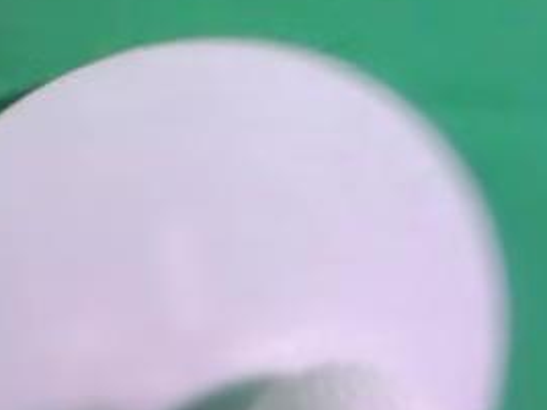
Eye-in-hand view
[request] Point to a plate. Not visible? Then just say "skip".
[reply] (x=175, y=292)
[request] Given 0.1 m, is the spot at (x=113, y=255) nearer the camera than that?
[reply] No
